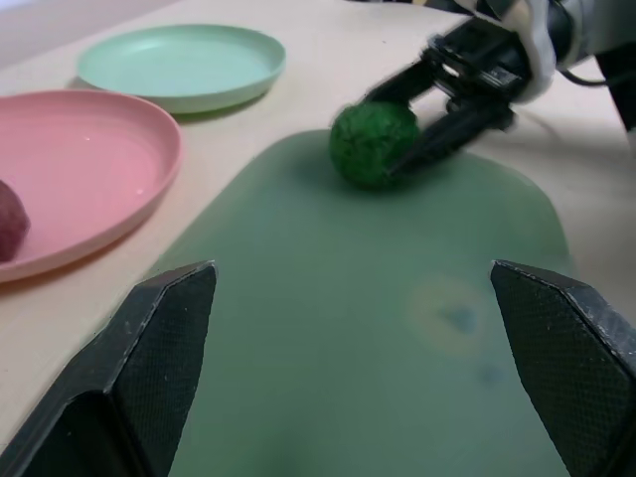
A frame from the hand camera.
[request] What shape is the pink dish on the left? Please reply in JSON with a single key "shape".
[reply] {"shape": "round"}
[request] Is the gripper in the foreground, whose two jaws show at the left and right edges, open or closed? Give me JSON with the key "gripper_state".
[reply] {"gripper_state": "open"}
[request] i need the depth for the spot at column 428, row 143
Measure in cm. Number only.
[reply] 23.5
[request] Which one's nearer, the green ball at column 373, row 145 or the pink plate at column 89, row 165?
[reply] green ball
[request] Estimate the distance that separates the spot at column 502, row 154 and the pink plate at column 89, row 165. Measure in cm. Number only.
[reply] 30.6
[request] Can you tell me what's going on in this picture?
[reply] A robot gripper is holding a round green object over a green mat on a pale table, with a pink plate and a mint green plate nearby and another gripper's jaws in the foreground.
